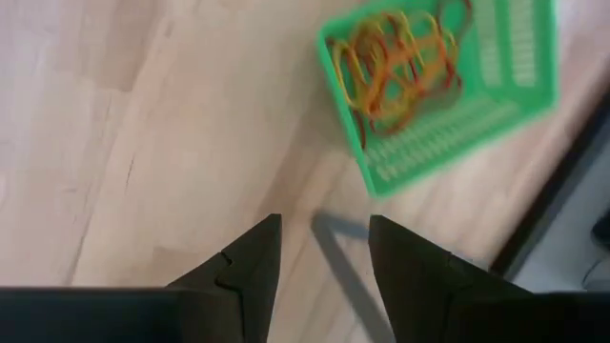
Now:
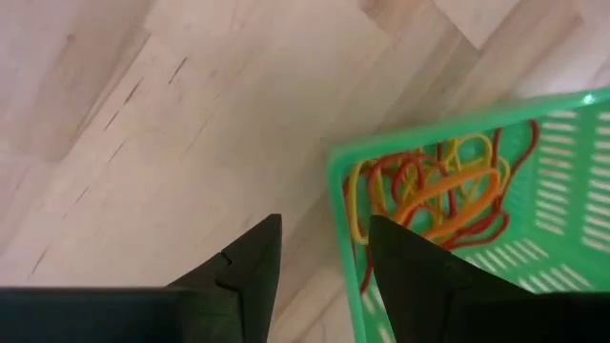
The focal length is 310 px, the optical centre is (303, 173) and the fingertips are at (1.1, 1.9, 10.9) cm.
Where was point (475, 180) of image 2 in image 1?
[428, 51]
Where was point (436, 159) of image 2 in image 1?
[394, 37]
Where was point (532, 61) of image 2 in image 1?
out of view
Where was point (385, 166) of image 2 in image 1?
[357, 49]
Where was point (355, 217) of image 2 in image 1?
[344, 92]
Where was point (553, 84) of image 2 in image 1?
out of view
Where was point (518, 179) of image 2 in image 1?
[464, 46]
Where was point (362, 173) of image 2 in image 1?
[342, 57]
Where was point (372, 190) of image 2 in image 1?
[352, 69]
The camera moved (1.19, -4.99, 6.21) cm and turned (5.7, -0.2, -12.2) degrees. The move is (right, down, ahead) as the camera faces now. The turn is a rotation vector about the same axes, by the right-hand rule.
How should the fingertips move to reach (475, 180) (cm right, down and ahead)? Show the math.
Match in image 1: (428, 51)
Lens distortion: small
Without the rotation = (428, 51) rotated by (-5.7, 0.2, 12.2) degrees = (445, 113)
Parallax in y = 113 - 180 = -67 px
Pixels from centre = 113 - 173 = -60 px
Depth = (focal length · move down - pixels from centre · move ahead) / parallax = (310 · (-4.99) - (-60) · 6.21) / (-67) = (-1546.9 - (-372.6)) / (-67) = -1174.3 / (-67) = 17.5 cm
Right of the camera = (x - centre x) · depth / focal length = (475 - 303) · 17.5 / 310 = 9.7 cm
Down from the camera = (y - centre y) · depth / focal length = (180 - 173) · 17.5 / 310 = 0.4 cm
Offset = (right, down, depth) - fingertips = (9.7, 0.4, 17.5) - (1.1, 1.9, 10.9) = (8.6, -1.5, 6.6) cm
Between the fingers? no
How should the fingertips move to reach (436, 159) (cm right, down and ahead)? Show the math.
Match in image 1: (394, 37)
Lens distortion: small
Without the rotation = (394, 37) rotated by (-5.7, 0.2, 12.2) degrees = (415, 93)
Parallax in y = 93 - 159 = -66 px
Pixels from centre = 93 - 173 = -80 px
Depth = (focal length · move down - pixels from centre · move ahead) / parallax = (310 · (-4.99) - (-80) · 6.21) / (-66) = (-1546.9 - (-496.8)) / (-66) = -1050.1 / (-66) = 15.9 cm
Right of the camera = (x - centre x) · depth / focal length = (436 - 303) · 15.9 / 310 = 6.8 cm
Down from the camera = (y - centre y) · depth / focal length = (159 - 173) · 15.9 / 310 = -0.7 cm
Offset = (right, down, depth) - fingertips = (6.8, -0.7, 15.9) - (1.1, 1.9, 10.9) = (5.7, -2.6, 5.0) cm
Between the fingers? no
